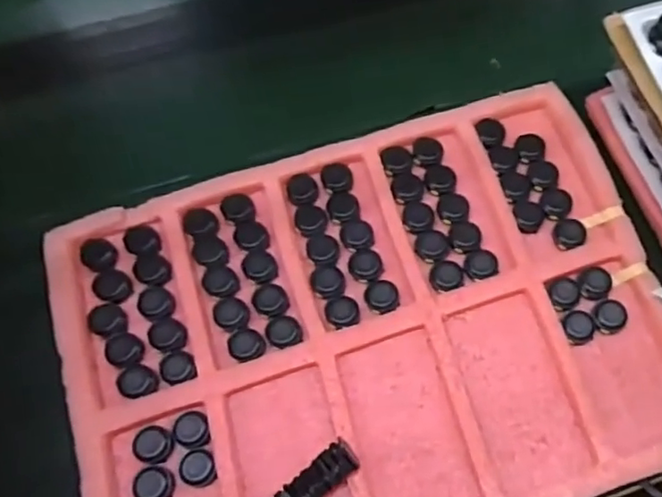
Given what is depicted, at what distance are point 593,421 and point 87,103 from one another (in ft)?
3.989

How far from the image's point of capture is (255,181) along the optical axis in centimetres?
58.3

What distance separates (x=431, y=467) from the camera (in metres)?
0.461

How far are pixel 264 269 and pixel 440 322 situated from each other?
0.164 metres

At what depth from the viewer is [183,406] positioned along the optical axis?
1.642 ft

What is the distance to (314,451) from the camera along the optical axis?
0.476 meters

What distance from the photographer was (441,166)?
22.38 inches

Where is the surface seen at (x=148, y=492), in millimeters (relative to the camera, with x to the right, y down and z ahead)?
(-138, 191, 471)

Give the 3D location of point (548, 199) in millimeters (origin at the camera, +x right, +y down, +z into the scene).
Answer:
(206, -46, 540)

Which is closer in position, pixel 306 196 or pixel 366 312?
pixel 366 312

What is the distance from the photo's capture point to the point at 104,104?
137.7cm

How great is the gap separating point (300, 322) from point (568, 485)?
26.0 centimetres

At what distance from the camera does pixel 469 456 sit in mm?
456

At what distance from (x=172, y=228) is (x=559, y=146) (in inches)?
14.67

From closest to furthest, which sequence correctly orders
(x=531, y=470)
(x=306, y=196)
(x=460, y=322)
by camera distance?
(x=531, y=470)
(x=460, y=322)
(x=306, y=196)

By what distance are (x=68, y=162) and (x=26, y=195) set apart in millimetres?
121

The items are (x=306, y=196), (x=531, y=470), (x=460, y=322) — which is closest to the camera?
(x=531, y=470)

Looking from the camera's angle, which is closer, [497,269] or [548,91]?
[497,269]

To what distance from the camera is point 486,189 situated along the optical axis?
54.8 cm

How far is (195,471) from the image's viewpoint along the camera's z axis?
1.545ft

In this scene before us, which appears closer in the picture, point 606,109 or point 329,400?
point 329,400

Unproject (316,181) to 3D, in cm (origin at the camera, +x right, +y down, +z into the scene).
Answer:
(-1.0, -6.1, 57.7)

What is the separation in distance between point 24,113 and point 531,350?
1099 mm
